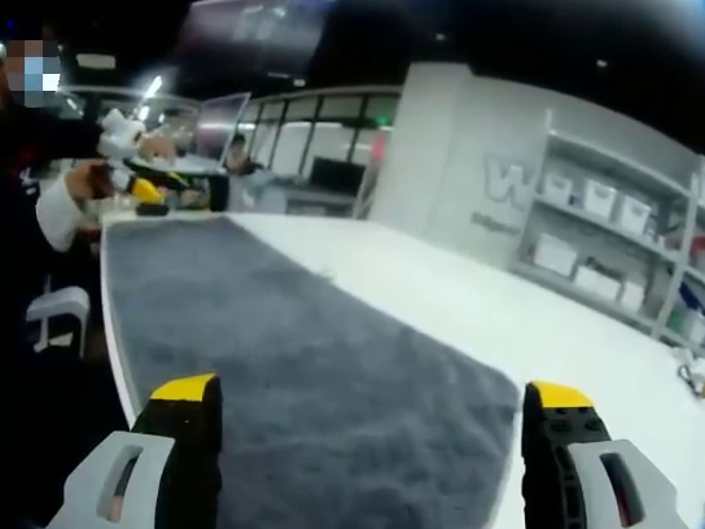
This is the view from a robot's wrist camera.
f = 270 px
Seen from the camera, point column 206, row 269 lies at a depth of 37.5 centimeters.
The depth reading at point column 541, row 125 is 209.6 centimeters.
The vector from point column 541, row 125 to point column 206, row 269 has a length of 312.6 centimeters.
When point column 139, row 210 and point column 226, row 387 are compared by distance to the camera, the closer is point column 226, row 387.
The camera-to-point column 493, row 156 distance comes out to 245.3 centimeters.
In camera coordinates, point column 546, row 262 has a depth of 193.3 centimeters.
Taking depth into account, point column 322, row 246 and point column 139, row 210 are 48.8 centimeters apart.
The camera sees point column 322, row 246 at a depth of 66.9 centimeters.
